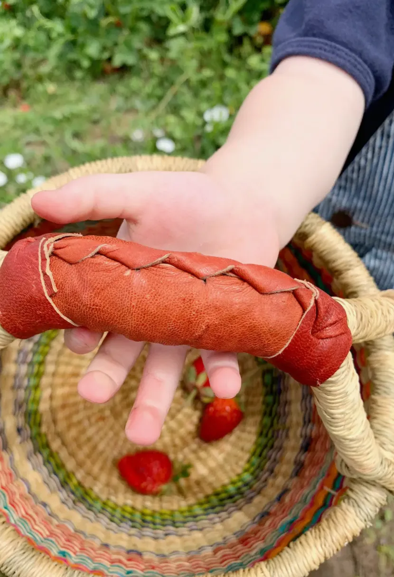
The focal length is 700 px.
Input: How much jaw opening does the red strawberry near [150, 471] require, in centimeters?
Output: 2.5 cm
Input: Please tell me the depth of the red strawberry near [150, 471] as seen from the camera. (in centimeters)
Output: 39.0 cm
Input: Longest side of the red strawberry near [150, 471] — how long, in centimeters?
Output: 4.0 cm
